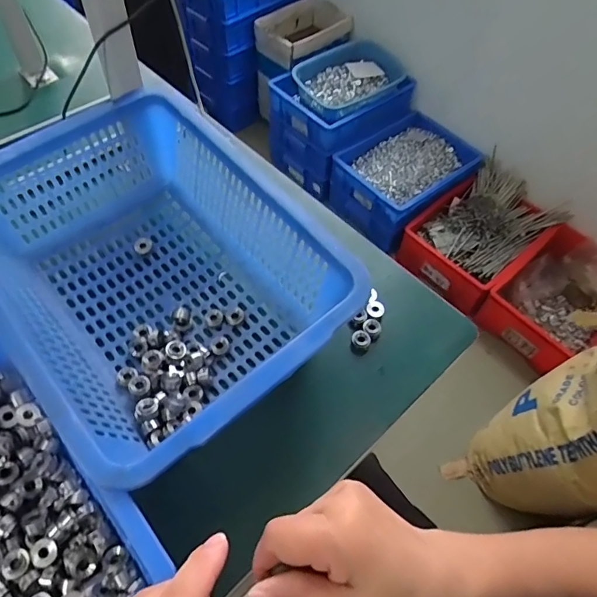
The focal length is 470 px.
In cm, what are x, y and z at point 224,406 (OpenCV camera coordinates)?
(-5.6, 8.1, 35.3)

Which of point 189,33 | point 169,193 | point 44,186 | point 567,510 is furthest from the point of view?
point 189,33

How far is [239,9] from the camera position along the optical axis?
5.199ft

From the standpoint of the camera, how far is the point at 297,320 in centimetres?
50.4

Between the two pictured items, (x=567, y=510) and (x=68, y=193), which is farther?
(x=567, y=510)

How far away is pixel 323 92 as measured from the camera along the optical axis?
161.9cm

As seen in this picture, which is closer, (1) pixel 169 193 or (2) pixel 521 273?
(1) pixel 169 193

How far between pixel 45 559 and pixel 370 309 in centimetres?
37.0

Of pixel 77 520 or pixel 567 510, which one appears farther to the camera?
pixel 567 510

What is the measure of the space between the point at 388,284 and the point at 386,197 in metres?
1.011

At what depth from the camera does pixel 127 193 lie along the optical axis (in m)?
0.577

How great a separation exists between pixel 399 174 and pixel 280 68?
573mm

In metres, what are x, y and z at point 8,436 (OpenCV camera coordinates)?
(-0.244, 0.116, 0.395)

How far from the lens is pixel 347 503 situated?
0.885 feet

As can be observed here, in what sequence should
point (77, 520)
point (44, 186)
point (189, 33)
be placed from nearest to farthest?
point (77, 520)
point (44, 186)
point (189, 33)

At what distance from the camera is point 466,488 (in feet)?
4.767

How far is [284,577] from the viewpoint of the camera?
0.258 metres

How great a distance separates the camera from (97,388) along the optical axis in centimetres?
42.6

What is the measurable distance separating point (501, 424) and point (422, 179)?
0.844 metres

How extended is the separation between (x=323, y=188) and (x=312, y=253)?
1287mm

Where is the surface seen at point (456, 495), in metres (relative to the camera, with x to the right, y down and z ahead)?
(0.507, 0.630, 1.505)

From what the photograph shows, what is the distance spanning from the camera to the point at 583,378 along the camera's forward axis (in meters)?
0.931

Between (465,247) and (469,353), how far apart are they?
1.069 ft
